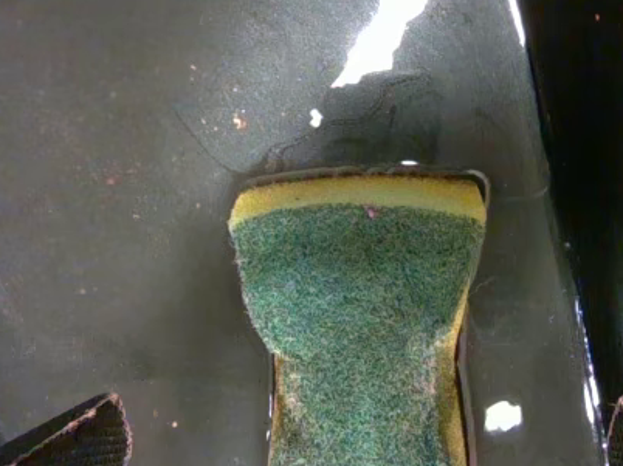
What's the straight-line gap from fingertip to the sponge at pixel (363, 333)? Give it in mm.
Approximately 18 mm.
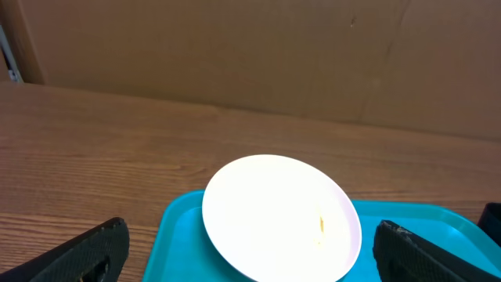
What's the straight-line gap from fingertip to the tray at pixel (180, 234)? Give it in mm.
Approximately 215 mm.
